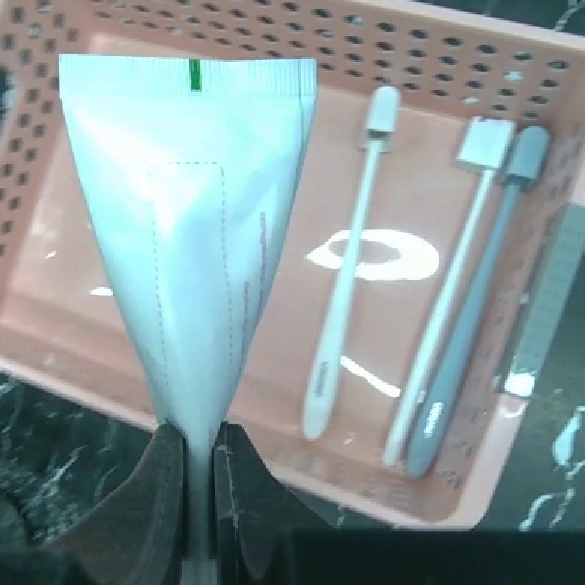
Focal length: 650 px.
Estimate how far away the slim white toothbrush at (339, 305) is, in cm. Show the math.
Real size ~ 18.5 cm
Edge pixels: (311, 439), (386, 86)
Size in the image = sqrt((386 - 311)**2 + (439 - 86)**2) = 361 px
Depth = focal length * real size / size in the image = 650 * 18.5 / 361 = 33.3 cm
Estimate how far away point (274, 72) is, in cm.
12.4
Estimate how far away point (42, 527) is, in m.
0.390
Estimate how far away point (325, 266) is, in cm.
35.6
